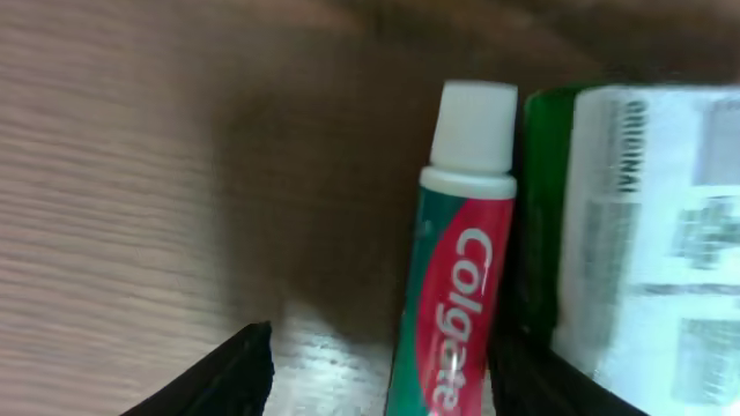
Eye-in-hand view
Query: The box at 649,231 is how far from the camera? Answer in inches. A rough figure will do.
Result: 3
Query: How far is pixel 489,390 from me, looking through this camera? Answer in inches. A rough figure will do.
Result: 4
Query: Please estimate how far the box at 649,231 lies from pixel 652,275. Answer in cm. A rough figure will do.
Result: 1
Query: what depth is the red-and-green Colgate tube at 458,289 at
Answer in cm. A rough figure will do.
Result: 8
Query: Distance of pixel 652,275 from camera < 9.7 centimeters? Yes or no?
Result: Yes
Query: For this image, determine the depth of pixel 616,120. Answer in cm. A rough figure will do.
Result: 7
